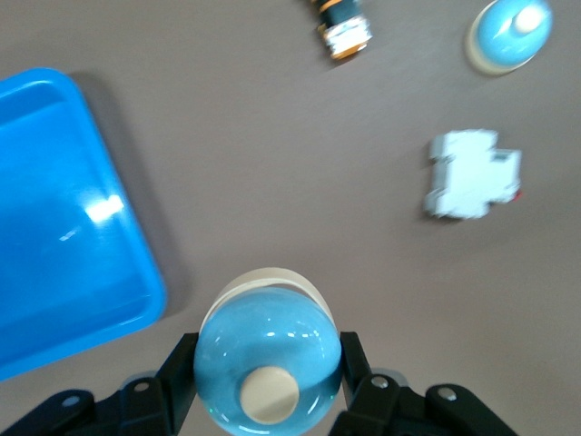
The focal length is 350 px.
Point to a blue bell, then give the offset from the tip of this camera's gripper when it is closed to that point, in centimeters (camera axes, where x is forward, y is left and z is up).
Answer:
(269, 368), offset (-5.0, -0.3, 1.1)

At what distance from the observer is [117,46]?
1.118 feet

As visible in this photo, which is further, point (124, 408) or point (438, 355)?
point (438, 355)

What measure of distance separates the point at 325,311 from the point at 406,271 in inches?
9.54

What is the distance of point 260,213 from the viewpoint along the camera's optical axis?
1.178ft

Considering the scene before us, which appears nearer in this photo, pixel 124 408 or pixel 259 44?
pixel 124 408

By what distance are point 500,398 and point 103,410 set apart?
1.374 ft

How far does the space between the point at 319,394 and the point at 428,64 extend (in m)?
0.327

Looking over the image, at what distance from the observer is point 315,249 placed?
1.190ft

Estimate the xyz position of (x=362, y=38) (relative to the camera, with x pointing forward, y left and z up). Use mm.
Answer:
(312, -63, 162)

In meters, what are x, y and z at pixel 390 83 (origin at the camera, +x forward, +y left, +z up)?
(0.341, -0.096, 0.133)

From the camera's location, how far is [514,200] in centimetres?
35.4

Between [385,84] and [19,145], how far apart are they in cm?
37.1

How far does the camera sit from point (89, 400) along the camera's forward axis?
0.343 feet

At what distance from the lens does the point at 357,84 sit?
34.2cm

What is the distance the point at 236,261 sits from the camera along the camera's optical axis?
1.200 ft

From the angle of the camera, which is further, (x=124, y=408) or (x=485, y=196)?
(x=485, y=196)

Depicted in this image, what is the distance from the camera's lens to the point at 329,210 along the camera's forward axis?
357mm
